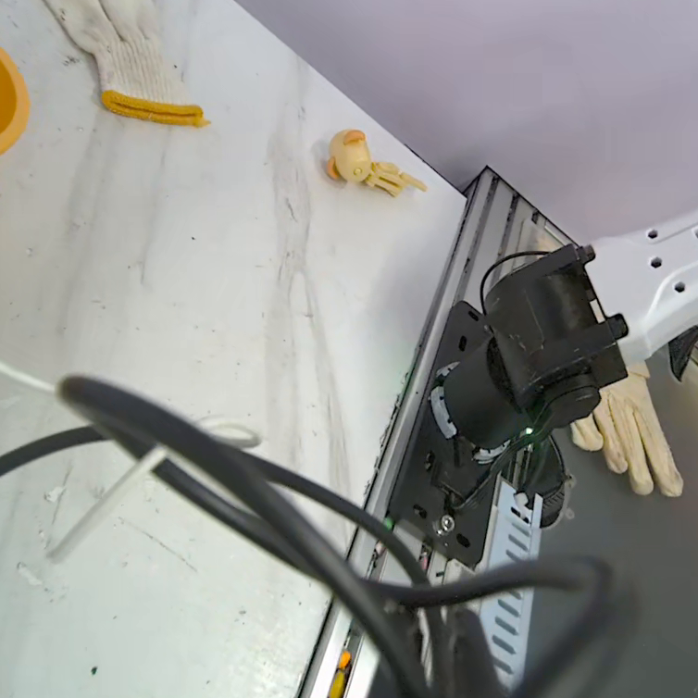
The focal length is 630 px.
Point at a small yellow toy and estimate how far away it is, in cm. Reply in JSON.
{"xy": [368, 171], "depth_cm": 51.3}
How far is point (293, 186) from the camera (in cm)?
48.8
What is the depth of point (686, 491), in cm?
59.5
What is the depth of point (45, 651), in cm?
25.2
